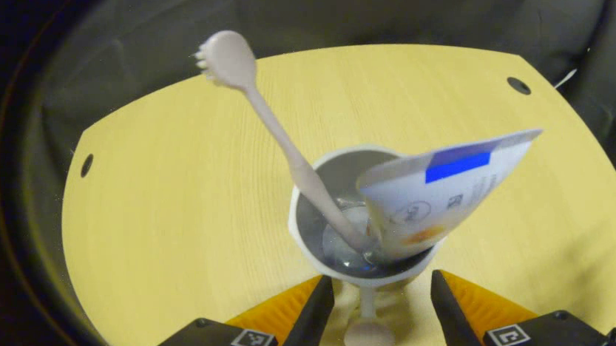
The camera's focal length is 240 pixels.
[request] Give me the depth of point (226, 177). Tell me briefly.
[reply] The depth is 240 mm.
[request] please estimate depth for point (439, 108)
Tell me briefly.
[reply] The camera is 247 mm from point (439, 108).
[request] Of point (400, 21) and point (529, 242), which lies nearer to the camera? Tell me briefly.
[reply] Point (529, 242) is in front.
[request] In this picture, how far from the camera is point (329, 57)? Tell me briefly.
[reply] 319 mm or so.
[request] Tell me the distance from the viewpoint to point (174, 129). Tell me briefly.
[reply] Roughly 290 mm.
[request] In this picture, how far from the camera is point (178, 238)? Tell me briefly.
[reply] Roughly 215 mm.
[request] Work out how far point (174, 129) is from point (329, 57). Tell me briefly.
[reply] It comes to 253 mm.
[request] I'm wondering how far point (529, 242) is from point (439, 108). Tell me briefly.
[reply] Approximately 219 mm.
